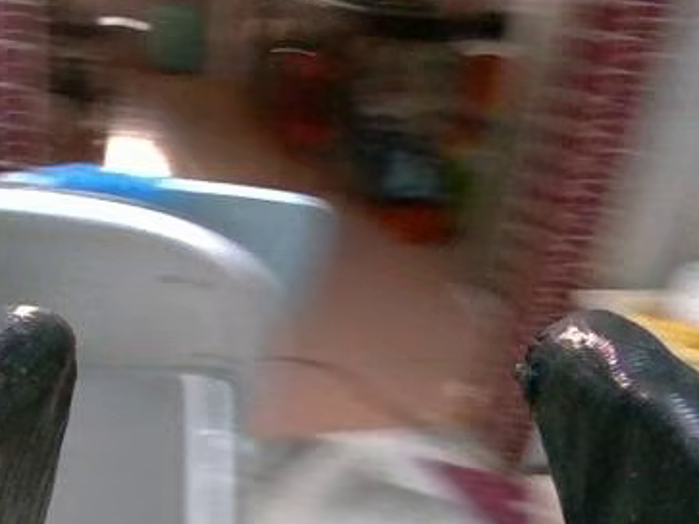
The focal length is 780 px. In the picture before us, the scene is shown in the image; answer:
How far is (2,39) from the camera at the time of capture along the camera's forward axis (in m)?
0.92

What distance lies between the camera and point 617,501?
3.17 inches

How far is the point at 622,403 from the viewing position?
8.1cm

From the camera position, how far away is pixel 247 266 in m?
0.55

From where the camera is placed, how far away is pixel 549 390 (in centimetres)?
9.5

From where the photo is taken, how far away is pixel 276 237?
0.90 m

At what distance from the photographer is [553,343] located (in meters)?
0.10
